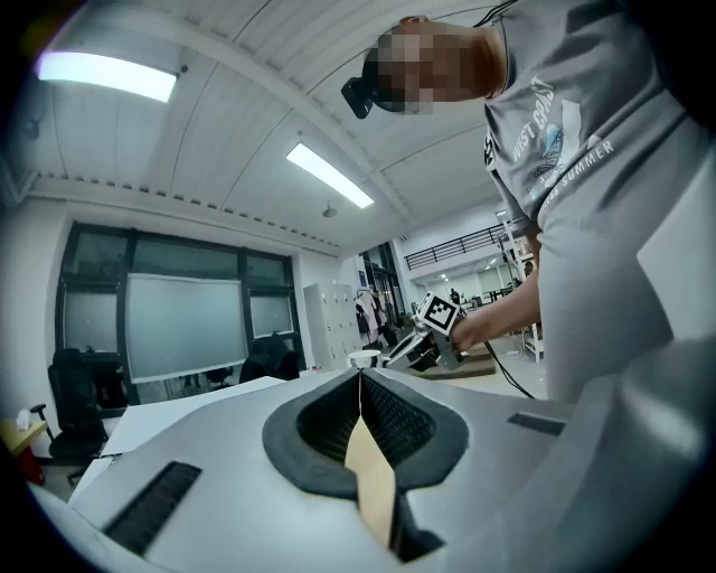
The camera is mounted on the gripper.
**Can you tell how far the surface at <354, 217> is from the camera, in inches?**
120.0 in

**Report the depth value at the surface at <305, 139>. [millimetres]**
1357 mm

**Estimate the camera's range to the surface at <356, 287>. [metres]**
4.569 m

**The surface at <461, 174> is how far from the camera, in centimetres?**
217.6 cm

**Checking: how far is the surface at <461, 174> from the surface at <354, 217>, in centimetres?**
200.9 cm

